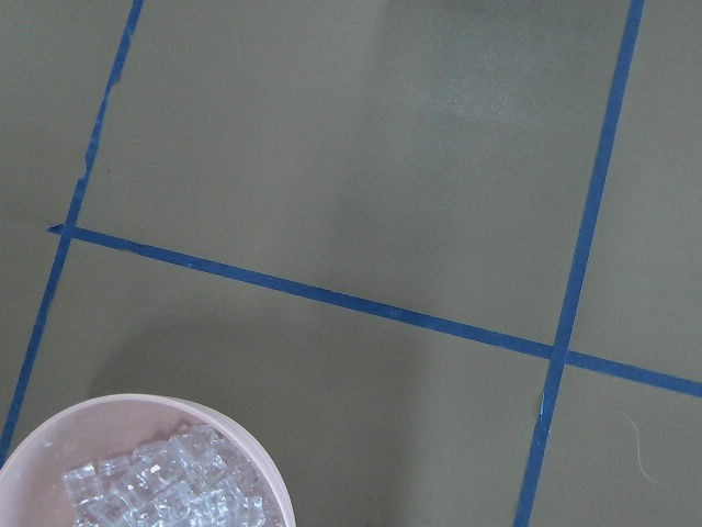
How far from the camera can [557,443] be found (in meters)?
0.363

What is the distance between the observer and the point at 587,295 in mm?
371

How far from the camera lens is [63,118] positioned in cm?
44.0

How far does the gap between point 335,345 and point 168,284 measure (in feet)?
0.475

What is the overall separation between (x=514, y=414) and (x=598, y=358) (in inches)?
2.84

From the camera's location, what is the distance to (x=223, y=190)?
0.414m

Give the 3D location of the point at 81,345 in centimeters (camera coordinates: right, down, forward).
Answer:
(-22.2, 6.8, 41.5)

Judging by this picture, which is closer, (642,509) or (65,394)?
(642,509)

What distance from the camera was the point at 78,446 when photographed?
1.152ft

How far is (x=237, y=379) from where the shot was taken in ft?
1.298

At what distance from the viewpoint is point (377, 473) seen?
37.5cm

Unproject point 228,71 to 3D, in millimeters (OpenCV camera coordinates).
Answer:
(-104, -159, 425)

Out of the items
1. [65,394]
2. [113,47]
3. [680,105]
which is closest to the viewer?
[680,105]

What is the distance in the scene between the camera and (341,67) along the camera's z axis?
413mm

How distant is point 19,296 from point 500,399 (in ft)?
1.311

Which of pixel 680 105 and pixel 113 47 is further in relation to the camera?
pixel 113 47

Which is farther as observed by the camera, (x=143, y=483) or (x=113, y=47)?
(x=113, y=47)

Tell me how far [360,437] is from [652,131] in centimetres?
31.6

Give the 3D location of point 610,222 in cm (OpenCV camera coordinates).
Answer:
(19.1, -2.9, 37.4)

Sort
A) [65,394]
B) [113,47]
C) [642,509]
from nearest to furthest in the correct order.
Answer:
[642,509], [65,394], [113,47]

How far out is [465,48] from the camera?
0.402 m

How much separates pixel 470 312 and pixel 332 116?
0.189 meters

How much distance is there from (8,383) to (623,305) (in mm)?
490
